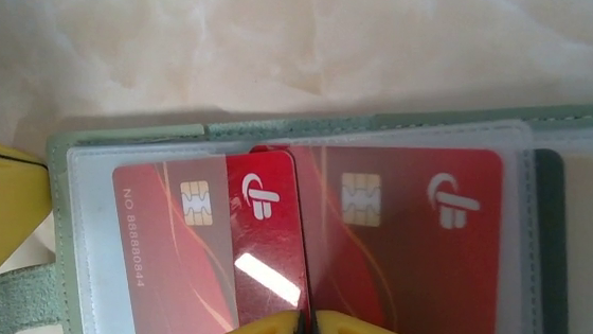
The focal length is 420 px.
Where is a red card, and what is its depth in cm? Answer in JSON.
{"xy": [403, 222], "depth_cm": 8.6}
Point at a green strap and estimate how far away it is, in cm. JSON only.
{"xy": [17, 300], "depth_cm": 13.8}
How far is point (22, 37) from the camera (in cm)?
13.2
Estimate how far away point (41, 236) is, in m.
0.139
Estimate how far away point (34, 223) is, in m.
0.124
